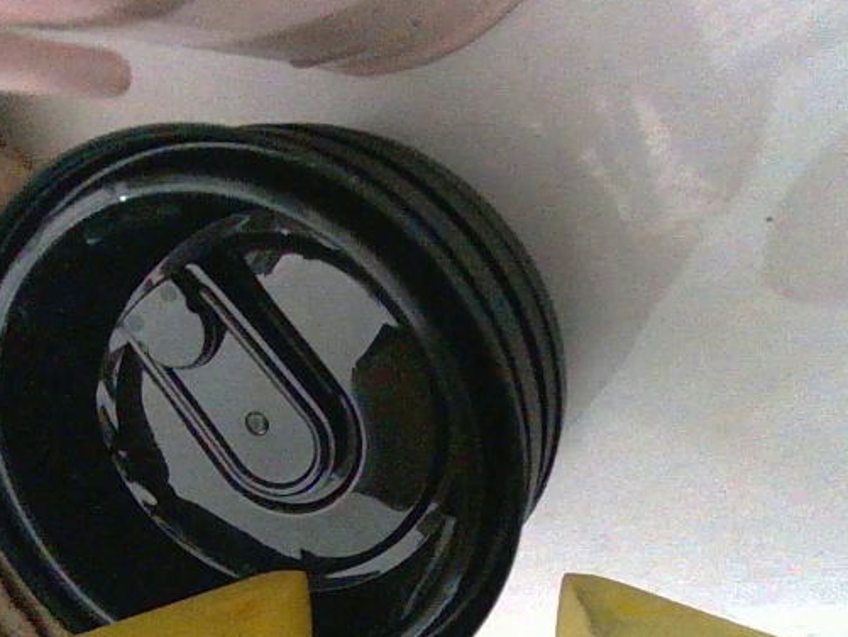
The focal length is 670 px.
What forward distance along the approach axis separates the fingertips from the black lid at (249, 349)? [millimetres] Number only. 22
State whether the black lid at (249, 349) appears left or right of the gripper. left
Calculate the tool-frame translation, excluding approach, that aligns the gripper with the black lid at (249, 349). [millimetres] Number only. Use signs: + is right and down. [-28, -30]
